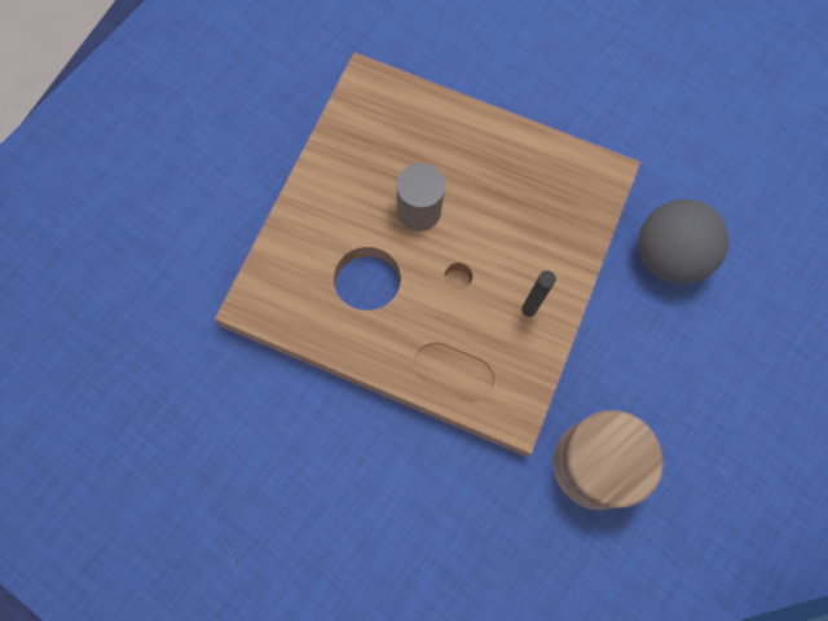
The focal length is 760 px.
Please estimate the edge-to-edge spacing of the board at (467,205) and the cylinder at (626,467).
0.4 inches.

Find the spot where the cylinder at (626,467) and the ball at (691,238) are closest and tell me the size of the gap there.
2.7 inches.

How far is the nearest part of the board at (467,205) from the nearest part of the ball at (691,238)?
0.4 inches.

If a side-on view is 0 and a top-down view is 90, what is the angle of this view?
73°.

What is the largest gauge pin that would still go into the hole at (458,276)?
0.5 inches.

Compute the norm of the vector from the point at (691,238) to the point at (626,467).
4.1 inches.

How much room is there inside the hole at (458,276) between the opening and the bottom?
0.4 inches.

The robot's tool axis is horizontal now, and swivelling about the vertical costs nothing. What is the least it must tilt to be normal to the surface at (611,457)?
90°.

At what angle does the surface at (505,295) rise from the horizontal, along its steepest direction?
0°.

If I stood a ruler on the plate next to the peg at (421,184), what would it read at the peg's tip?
1.1 inches.

